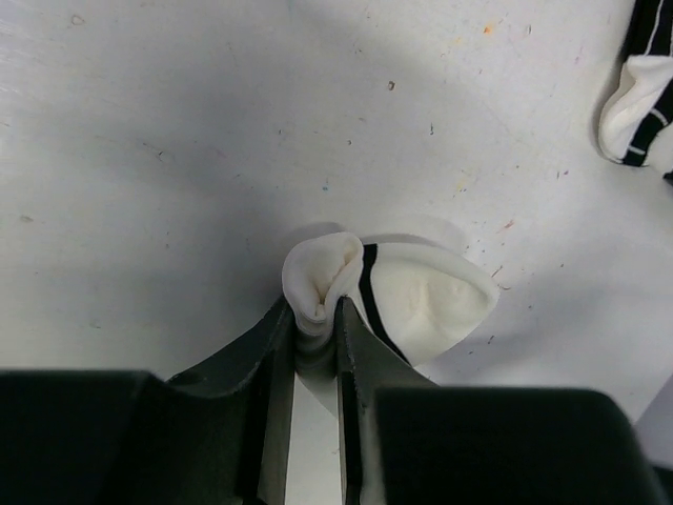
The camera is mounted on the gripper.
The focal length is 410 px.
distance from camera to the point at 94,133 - 0.10 m
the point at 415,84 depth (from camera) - 0.14 m
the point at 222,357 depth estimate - 0.09 m
